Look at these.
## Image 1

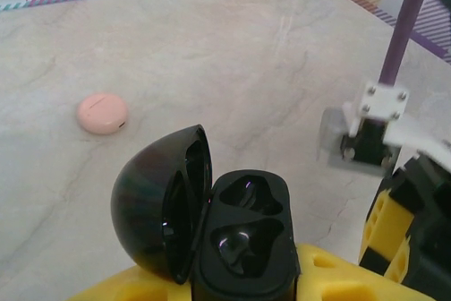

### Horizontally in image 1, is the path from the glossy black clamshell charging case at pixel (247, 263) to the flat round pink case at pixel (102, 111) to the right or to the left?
left

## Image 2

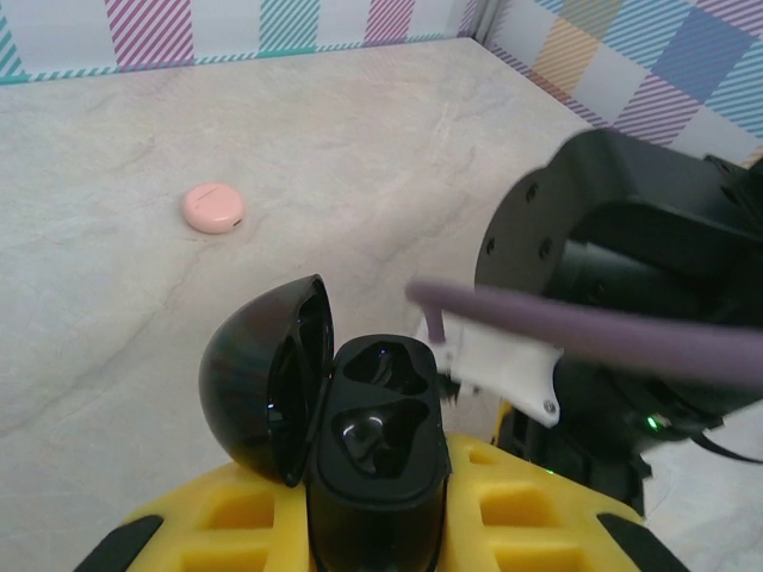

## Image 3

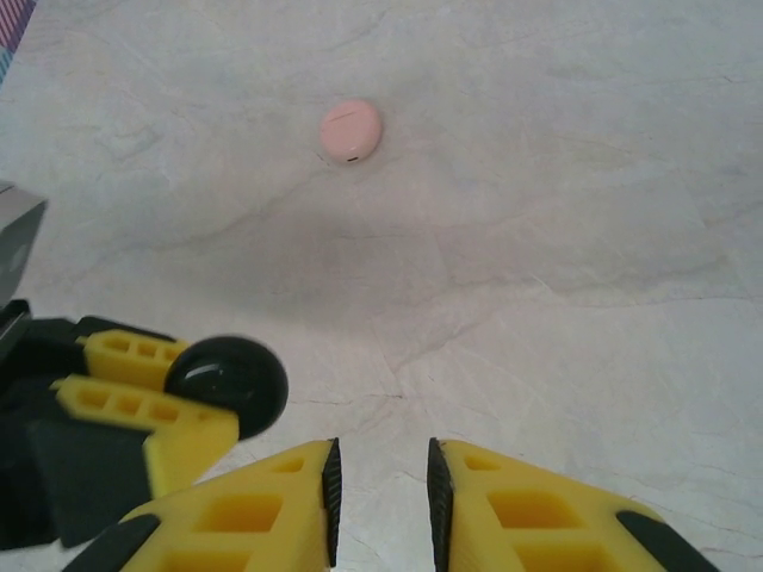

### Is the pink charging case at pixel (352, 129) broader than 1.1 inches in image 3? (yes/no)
yes

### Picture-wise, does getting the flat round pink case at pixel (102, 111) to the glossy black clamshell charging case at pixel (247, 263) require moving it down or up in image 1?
down

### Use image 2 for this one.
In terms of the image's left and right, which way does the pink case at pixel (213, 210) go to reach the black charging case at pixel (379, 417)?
right

